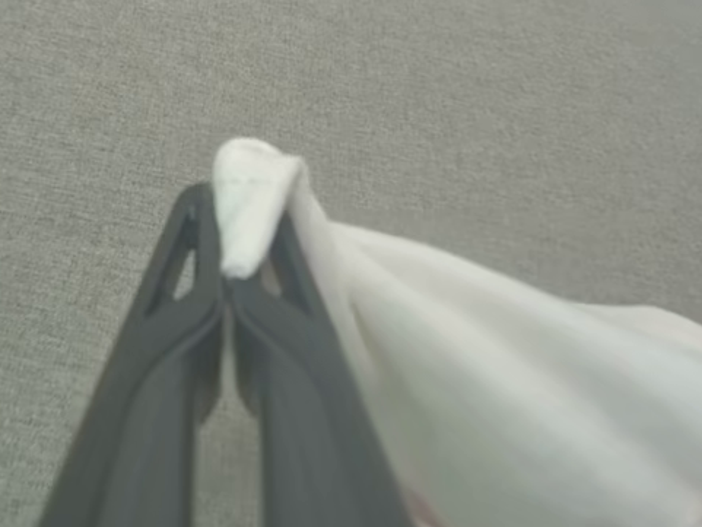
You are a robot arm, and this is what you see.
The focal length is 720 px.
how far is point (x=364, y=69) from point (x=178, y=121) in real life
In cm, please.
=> 9.2 cm
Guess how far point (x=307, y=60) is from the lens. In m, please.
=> 0.298 m
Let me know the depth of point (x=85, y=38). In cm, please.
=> 26.4 cm
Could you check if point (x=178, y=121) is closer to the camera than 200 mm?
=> no
